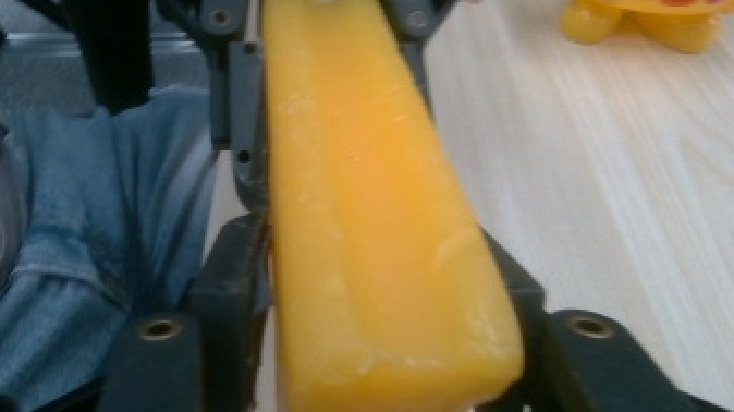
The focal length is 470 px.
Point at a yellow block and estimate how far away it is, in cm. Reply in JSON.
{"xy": [399, 352], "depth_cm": 6.2}
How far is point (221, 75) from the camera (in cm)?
13.1
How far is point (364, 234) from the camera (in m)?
0.073
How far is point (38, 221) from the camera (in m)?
0.244
